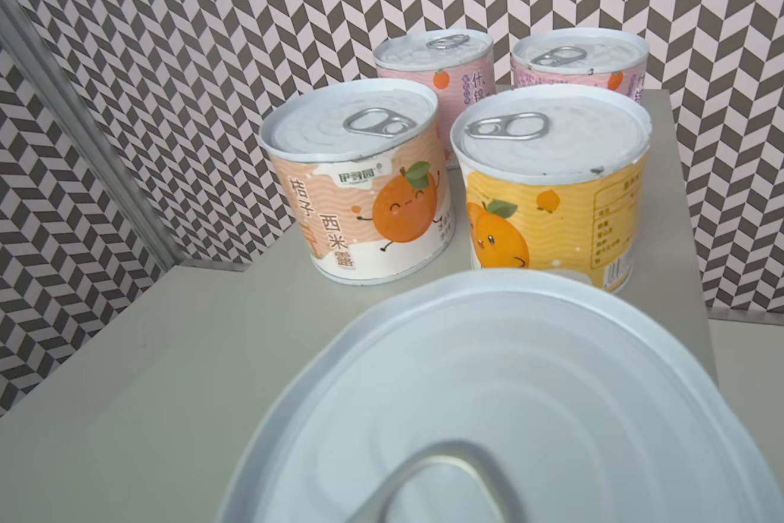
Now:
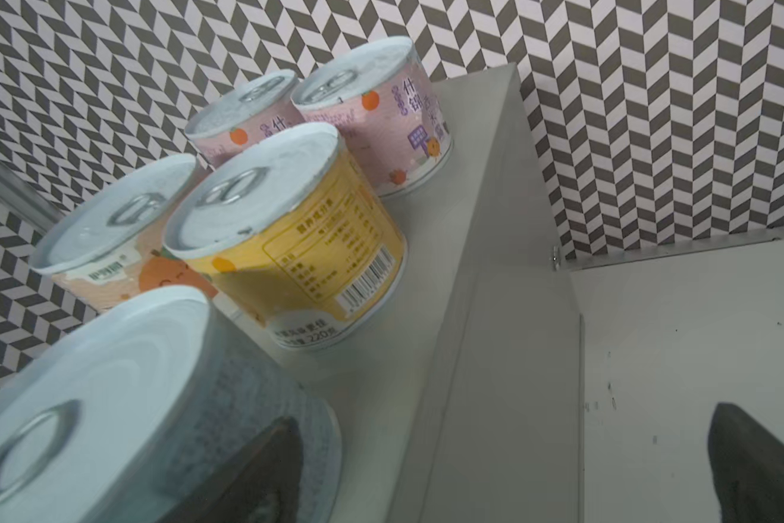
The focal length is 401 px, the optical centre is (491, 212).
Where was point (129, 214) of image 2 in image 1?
[369, 123]
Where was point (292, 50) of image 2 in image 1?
[406, 18]
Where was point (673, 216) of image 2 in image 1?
[720, 281]
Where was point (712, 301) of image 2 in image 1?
[750, 374]
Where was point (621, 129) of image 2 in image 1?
[702, 185]
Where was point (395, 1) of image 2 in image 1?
[529, 0]
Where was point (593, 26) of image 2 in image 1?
[712, 81]
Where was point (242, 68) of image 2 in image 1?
[346, 21]
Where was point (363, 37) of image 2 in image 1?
[483, 26]
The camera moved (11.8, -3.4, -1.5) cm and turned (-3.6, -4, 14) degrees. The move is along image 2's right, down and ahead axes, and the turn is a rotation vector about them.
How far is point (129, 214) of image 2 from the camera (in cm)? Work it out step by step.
Match in image 1: (369, 123)
Lens distortion: small
With the camera's turn undone = (369, 123) rotated by (3.6, 4, -14) degrees = (377, 127)
Shift in x = 377 - 129 = 248 px
Pixels from centre = 377 - 491 = -114 px
Depth = (focal length × move right - pixels from centre × move ahead) / shift = (401 × 11.8 - (-114) × (-1.5)) / 248 = (4731.8 - 171) / 248 = 4560.8 / 248 = 18.4 cm
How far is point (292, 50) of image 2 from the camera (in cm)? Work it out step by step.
Match in image 1: (406, 18)
Lens distortion: small, but non-square pixels can throw off triangulation
Depth by eye ≈ 47.4 cm
